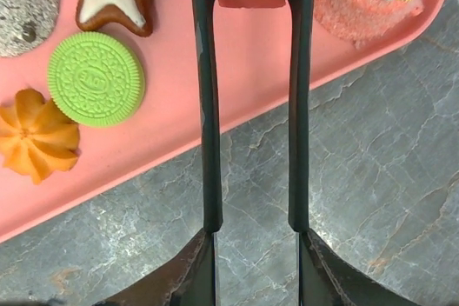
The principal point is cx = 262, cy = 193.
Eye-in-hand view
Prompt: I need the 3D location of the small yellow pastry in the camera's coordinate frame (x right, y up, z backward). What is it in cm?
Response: (-10.9, 2.5, -17.9)

